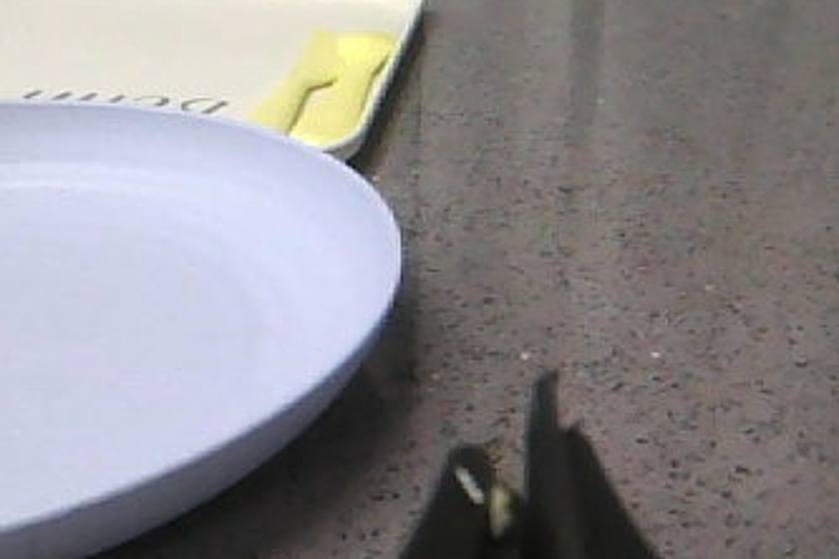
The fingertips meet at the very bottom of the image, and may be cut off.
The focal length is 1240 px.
Given the gripper's current pointing direction, how far ahead of the fingertips is the plate at (x=3, y=333)?
18.8 cm
In this wrist-cam shot, is the plate at (x=3, y=333) on the left or the right side of the fingers?
Left
